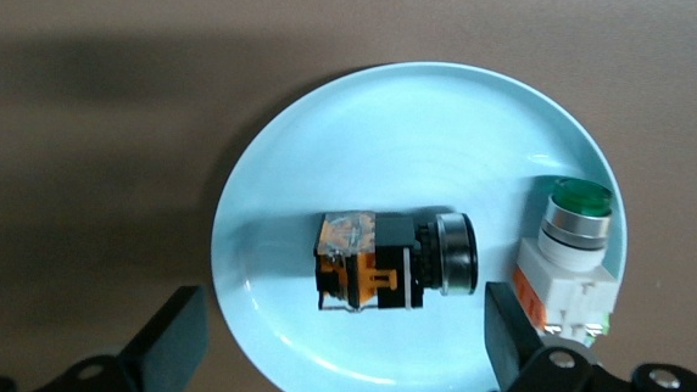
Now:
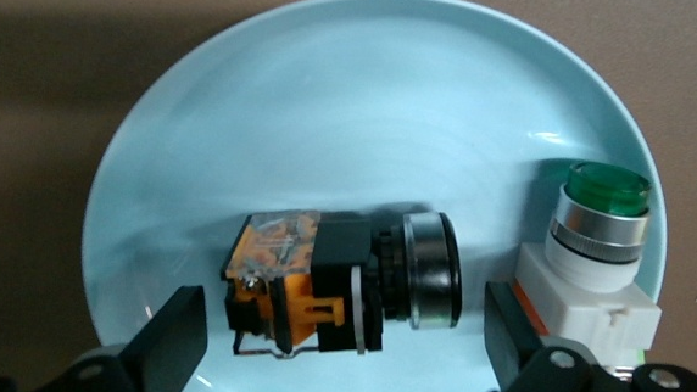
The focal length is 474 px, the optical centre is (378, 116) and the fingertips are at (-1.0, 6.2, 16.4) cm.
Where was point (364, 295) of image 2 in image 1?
[411, 268]
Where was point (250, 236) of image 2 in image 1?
[328, 228]
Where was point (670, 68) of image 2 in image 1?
[630, 110]
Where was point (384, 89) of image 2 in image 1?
[422, 125]
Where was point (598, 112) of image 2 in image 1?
[576, 143]
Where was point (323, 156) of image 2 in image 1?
[377, 172]
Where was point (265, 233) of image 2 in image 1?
[337, 226]
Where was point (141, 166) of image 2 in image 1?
[251, 178]
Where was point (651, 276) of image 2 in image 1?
[615, 261]
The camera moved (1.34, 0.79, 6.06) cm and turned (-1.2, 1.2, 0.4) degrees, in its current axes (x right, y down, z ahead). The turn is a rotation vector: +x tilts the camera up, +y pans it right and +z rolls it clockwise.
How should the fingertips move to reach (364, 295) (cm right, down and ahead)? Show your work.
Same point in image 1: (411, 268)
Lens distortion: small
With the camera's turn undone = (411, 268) rotated by (1.2, -1.2, -0.4) degrees = (402, 257)
Disparity in x = 402 - 364 = 38 px
Pixels from centre = 402 - 378 = 24 px
Depth = (focal length * move right - pixels from centre * move ahead) / disparity = (474 * 1.34 - 24 * 6.06) / 38 = (635.16 - 145.44) / 38 = 489.72 / 38 = 12.9 cm
Right of the camera = (x - centre x) * depth / focal length = (364 - 378) * 12.9 / 474 = -0.4 cm
Down from the camera = (y - centre y) * depth / focal length = (295 - 116) * 12.9 / 474 = 4.9 cm
Offset = (right, down, depth) - fingertips = (-0.4, 4.9, 12.9) - (-1.0, 6.2, 16.4) = (0.6, -1.3, -3.5) cm
Is that point where the fingertips would close? maybe
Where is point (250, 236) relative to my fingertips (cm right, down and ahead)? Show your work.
Same point in image 1: (328, 228)
Lens distortion: small
With the camera's turn undone = (328, 228) rotated by (1.2, -1.2, -0.4) degrees = (319, 218)
Disparity in x = 319 - 250 = 69 px
Pixels from centre = 319 - 378 = -59 px
Depth = (focal length * move right - pixels from centre * move ahead) / disparity = (474 * 1.34 - (-59) * 6.06) / 69 = (635.16 - (-357.54)) / 69 = 992.7 / 69 = 14.4 cm
Right of the camera = (x - centre x) * depth / focal length = (250 - 378) * 14.4 / 474 = -3.9 cm
Down from the camera = (y - centre y) * depth / focal length = (236 - 116) * 14.4 / 474 = 3.6 cm
Offset = (right, down, depth) - fingertips = (-3.9, 3.6, 14.4) - (-1.0, 6.2, 16.4) = (-2.9, -2.6, -2.0) cm
Is that point where the fingertips would close? no
